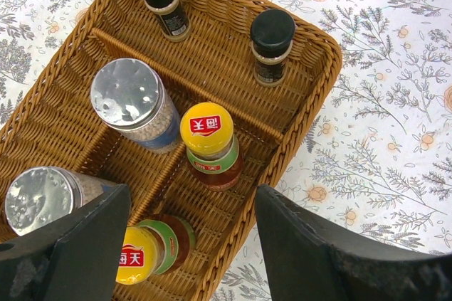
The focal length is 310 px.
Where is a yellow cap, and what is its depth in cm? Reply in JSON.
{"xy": [207, 122], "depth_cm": 19.0}
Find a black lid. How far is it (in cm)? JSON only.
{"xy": [274, 25], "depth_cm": 28.4}
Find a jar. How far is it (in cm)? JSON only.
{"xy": [133, 106], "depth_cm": 24.0}
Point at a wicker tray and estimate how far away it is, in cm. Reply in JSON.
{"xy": [54, 133], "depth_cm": 40.4}
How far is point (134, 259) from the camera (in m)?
0.179
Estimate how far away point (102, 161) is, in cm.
38.0
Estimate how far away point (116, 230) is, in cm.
12.4
